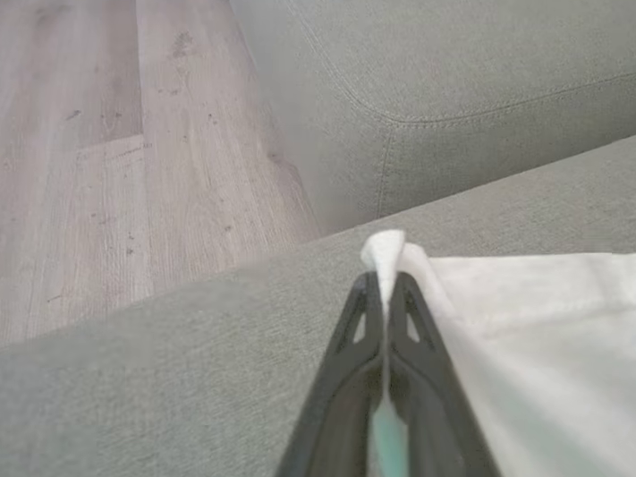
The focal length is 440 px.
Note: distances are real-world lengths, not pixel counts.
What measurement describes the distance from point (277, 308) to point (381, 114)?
23.1 centimetres

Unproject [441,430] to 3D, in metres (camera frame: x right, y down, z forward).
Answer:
(0.018, 0.029, 0.063)

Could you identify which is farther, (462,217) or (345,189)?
(345,189)

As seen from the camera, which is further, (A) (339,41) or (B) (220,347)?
(A) (339,41)

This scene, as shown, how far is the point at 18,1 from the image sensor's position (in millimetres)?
1570

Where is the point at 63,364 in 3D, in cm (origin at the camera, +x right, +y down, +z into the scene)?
(-12.2, 6.1, 22.5)

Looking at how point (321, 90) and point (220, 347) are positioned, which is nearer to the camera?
point (220, 347)

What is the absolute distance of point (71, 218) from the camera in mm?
832

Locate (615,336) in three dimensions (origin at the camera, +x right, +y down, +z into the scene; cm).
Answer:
(11.8, 3.9, 15.8)

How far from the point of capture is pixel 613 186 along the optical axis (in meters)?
0.245

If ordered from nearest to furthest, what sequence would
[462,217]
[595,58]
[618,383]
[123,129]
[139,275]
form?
[618,383], [462,217], [595,58], [139,275], [123,129]

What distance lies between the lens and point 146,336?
22.7cm

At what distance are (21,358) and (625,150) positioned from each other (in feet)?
1.252

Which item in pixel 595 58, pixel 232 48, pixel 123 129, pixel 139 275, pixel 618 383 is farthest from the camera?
pixel 232 48

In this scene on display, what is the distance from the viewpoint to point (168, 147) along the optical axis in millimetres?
941

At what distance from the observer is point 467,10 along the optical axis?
1.401 ft

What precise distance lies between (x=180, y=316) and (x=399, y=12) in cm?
37.7

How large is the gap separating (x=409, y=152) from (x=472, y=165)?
0.193ft

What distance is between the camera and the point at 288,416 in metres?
0.178

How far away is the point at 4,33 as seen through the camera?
4.585 feet

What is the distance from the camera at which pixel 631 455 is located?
12.9 cm

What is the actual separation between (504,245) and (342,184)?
23.4cm

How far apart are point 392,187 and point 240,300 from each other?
210 mm
